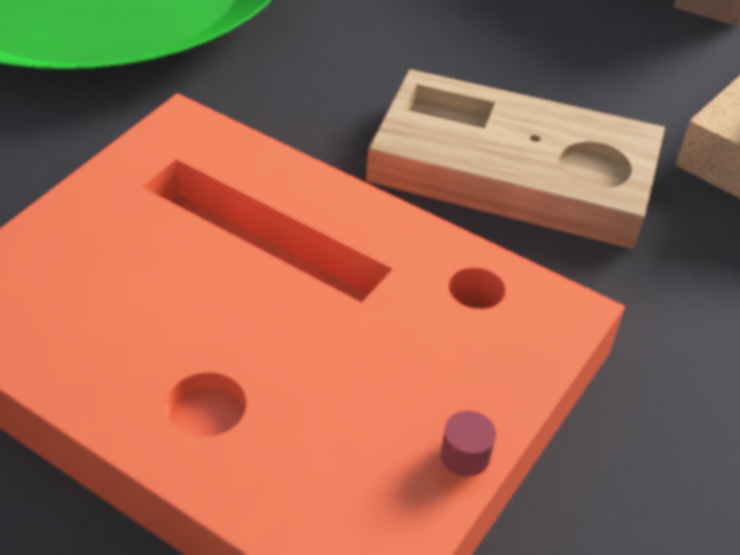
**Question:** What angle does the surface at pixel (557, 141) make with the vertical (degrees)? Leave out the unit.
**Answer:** 89

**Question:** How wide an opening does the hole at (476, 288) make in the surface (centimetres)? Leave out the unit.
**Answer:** 1.9

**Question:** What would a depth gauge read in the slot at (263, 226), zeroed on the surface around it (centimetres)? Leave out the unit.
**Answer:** 1.8

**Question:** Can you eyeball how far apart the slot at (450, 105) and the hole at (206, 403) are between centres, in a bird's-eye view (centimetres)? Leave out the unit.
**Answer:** 17.9

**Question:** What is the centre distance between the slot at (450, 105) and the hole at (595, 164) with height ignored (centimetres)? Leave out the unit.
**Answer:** 6.3

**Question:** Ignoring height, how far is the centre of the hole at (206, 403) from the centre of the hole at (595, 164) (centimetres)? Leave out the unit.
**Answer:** 18.5

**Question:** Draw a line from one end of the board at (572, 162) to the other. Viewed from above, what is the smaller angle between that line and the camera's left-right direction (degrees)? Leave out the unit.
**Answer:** 18

